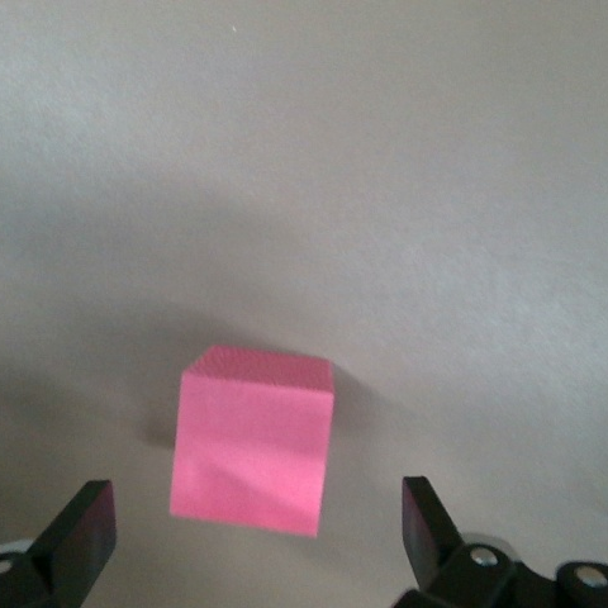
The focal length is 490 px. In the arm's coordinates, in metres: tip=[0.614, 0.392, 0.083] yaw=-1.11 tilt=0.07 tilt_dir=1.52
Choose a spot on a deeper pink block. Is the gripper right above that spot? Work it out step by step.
Deeper pink block: at (256, 408)
Where the gripper would land: (267, 455)
Error right in the image ≈ -0.005 m
Error up in the image ≈ 0.018 m
Image right, in the arm's axes = (cos(yaw), sin(yaw)) = (cos(-1.11), sin(-1.11)) = (0.445, -0.896)
Image up, in the arm's axes = (-sin(yaw), cos(yaw)) = (0.896, 0.445)
Move = error right × image right + error up × image up = -0.005 × (0.445, -0.896) + 0.018 × (0.896, 0.445) = (0.014, 0.012) m
Target = tip + move = (0.614, 0.392) + (0.014, 0.012) = (0.628, 0.404) m
Distance to move = √(0.014² + 0.012²) = 0.018 m
Lined up (within 0.02 m)? 0.018 < 0.02, so yes
